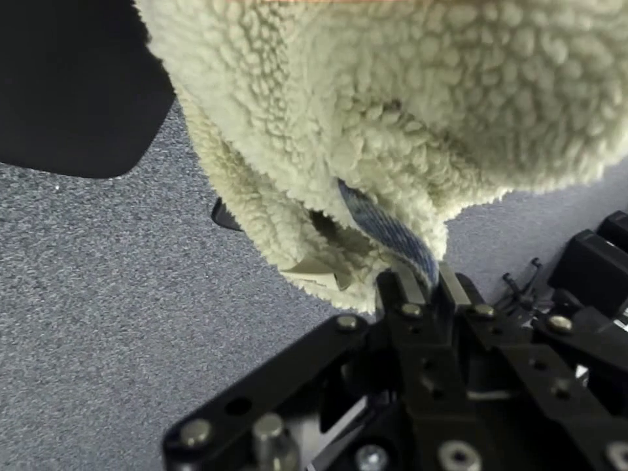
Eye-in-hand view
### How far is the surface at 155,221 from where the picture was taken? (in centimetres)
141.8 centimetres

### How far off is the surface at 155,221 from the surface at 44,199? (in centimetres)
30.6 centimetres

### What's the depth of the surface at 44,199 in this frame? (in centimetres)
120.2 centimetres

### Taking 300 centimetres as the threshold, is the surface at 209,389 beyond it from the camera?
no

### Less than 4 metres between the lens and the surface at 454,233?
yes

